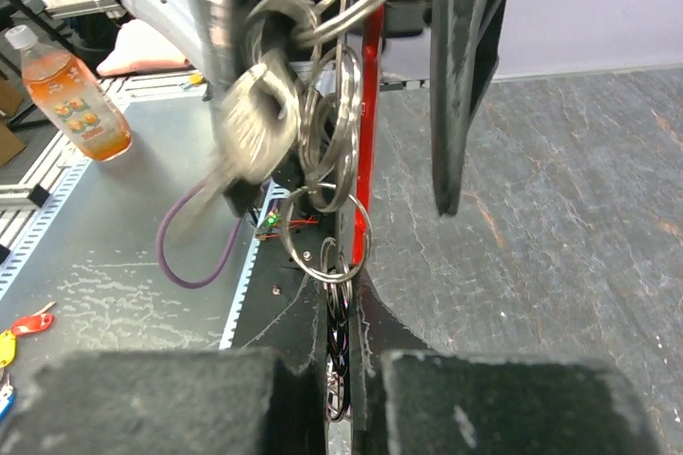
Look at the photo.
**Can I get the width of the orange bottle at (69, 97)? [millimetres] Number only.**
84

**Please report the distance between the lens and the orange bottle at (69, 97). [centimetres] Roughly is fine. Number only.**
57

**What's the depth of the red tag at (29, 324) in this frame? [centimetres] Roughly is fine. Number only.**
50

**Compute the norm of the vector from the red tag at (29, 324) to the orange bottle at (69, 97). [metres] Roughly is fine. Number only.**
0.31

